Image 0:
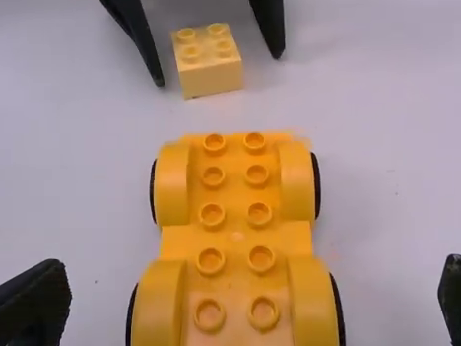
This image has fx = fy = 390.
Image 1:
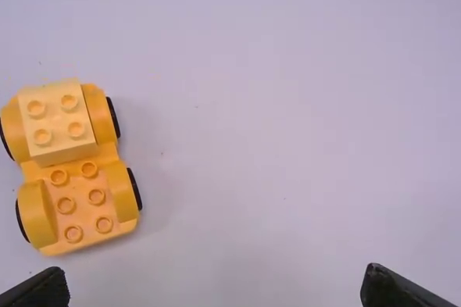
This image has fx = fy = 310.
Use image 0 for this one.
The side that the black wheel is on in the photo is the right.
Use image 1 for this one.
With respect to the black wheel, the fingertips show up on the right side of the frame.
